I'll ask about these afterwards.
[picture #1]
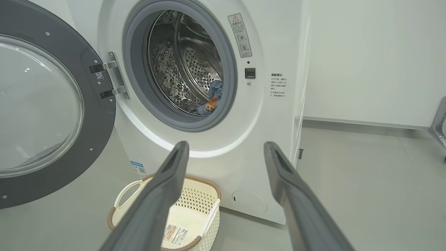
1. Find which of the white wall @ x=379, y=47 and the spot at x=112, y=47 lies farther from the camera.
The white wall @ x=379, y=47 sits farther back.
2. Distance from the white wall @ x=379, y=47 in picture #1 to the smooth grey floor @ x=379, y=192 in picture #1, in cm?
Roughly 56.7 cm.
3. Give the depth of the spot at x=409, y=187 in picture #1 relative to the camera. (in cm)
The spot at x=409, y=187 in picture #1 sits about 66.1 cm away.
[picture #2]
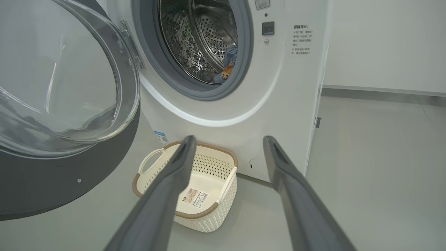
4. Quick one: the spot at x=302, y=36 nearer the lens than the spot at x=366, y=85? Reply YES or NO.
YES.
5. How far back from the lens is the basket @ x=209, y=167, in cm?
Looks like 62.2 cm.
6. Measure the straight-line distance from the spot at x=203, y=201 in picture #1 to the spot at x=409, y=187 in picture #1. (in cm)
Best guess: 74.1 cm.
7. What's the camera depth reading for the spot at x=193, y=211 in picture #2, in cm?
Close to 54.6 cm.
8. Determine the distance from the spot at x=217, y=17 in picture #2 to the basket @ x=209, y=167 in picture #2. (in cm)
Straight line: 58.4 cm.
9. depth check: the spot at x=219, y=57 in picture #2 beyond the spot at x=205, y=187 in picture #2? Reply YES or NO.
YES.
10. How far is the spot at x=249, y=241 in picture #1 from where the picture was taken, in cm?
Close to 54.1 cm.
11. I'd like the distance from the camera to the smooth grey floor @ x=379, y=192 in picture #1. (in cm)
Roughly 65.9 cm.
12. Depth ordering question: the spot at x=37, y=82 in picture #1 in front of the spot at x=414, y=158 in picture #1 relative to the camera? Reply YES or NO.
YES.
